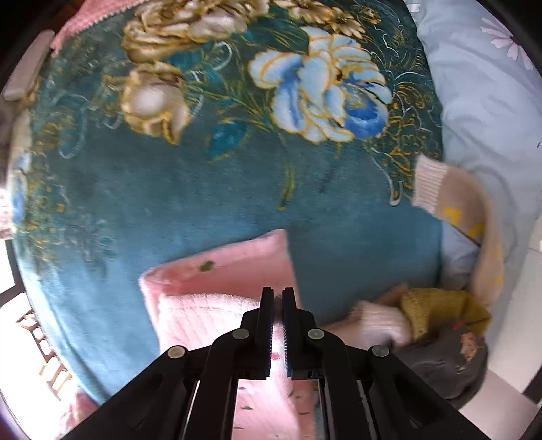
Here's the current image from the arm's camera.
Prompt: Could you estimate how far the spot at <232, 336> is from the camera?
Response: 7.1 cm

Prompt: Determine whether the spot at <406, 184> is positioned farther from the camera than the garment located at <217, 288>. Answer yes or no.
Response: yes

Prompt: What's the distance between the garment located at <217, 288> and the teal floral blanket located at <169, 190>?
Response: 11.3 cm

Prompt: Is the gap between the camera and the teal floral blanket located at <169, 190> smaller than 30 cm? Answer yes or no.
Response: yes

